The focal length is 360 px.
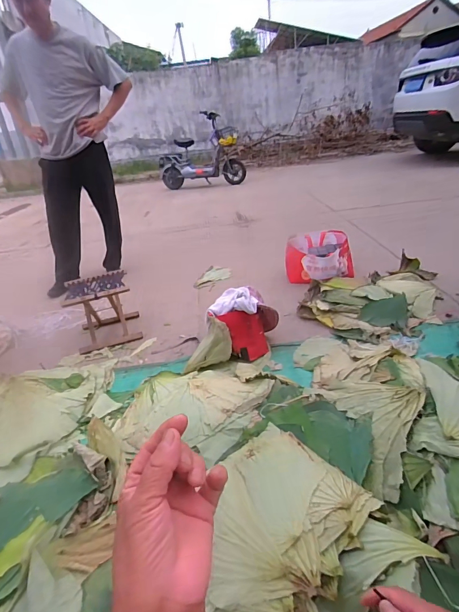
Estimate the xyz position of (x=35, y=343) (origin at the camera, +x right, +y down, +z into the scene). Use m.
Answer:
(-1.021, 0.199, 1.888)

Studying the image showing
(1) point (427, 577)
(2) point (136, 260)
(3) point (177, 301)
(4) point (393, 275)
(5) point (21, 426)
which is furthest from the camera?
(2) point (136, 260)

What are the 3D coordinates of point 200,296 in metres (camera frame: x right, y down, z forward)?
(-0.173, -0.056, 2.162)

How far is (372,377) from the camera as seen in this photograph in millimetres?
1206

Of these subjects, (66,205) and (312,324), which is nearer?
(312,324)

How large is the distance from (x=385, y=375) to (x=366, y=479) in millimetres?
358

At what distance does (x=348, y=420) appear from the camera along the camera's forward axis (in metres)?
1.107

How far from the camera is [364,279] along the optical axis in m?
1.851

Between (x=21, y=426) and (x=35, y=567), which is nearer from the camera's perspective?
(x=35, y=567)

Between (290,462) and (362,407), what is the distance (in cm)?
34.5

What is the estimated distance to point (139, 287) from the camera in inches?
89.35

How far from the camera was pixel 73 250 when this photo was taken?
2.392 meters

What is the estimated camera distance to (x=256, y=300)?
5.098 feet

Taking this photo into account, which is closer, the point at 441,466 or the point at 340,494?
the point at 340,494

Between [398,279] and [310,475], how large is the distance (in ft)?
4.359

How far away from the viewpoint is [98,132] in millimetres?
2050

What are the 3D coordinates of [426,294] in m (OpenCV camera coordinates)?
(0.959, -0.057, 1.743)

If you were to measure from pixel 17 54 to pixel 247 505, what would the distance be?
235.0 centimetres

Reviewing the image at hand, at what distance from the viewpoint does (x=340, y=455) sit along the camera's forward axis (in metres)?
1.007

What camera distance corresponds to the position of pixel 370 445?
3.299 feet

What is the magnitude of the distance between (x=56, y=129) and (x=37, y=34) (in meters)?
0.421

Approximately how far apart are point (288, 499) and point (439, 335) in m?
1.081

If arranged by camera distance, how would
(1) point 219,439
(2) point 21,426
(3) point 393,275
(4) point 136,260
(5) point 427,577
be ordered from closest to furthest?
(5) point 427,577
(1) point 219,439
(2) point 21,426
(3) point 393,275
(4) point 136,260
